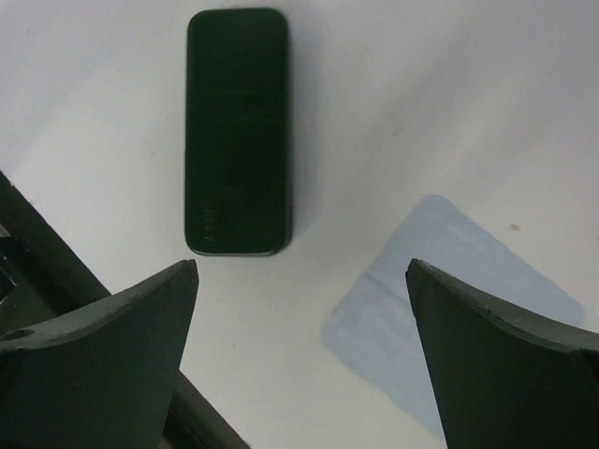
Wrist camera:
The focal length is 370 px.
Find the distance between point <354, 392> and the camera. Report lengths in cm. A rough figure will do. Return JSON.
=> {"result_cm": 26}
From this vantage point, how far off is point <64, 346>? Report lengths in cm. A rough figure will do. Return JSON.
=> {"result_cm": 7}
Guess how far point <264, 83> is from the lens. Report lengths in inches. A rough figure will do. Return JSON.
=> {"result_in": 9}
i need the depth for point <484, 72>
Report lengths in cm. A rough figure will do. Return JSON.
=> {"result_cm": 25}
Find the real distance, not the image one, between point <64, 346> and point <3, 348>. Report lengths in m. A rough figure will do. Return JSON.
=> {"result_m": 0.01}
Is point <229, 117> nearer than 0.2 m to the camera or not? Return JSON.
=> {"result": false}
